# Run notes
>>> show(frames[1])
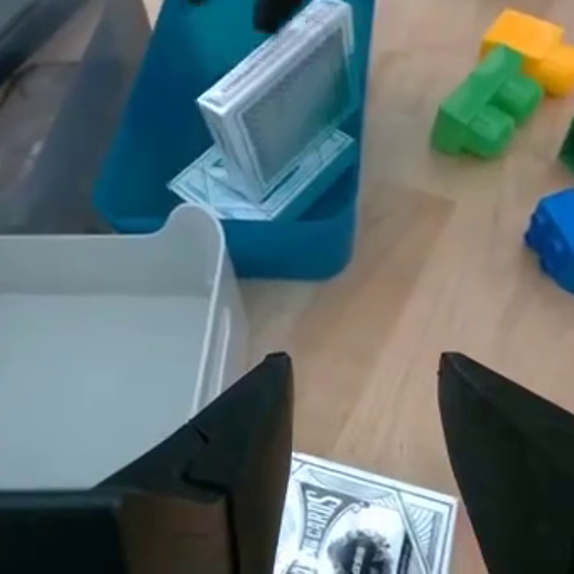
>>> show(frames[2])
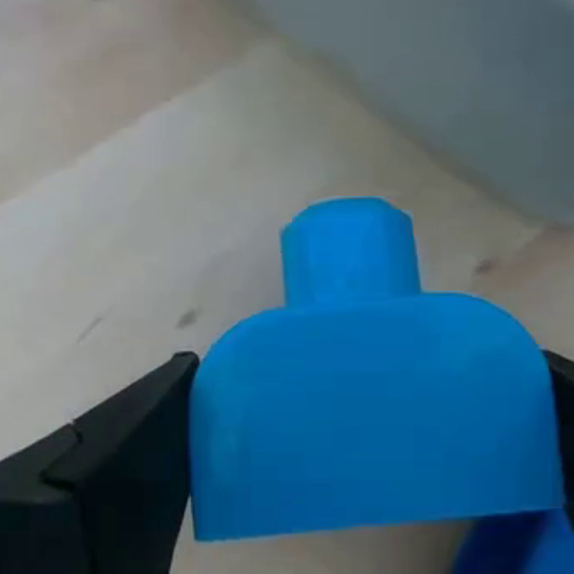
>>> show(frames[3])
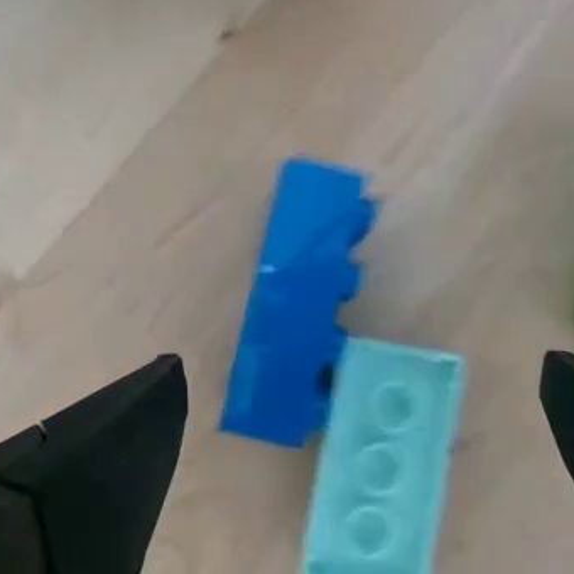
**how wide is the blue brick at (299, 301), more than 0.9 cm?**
yep

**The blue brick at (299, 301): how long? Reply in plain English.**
It comes to about 6.7 cm.

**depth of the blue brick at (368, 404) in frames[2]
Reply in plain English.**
9.0 cm from the camera.

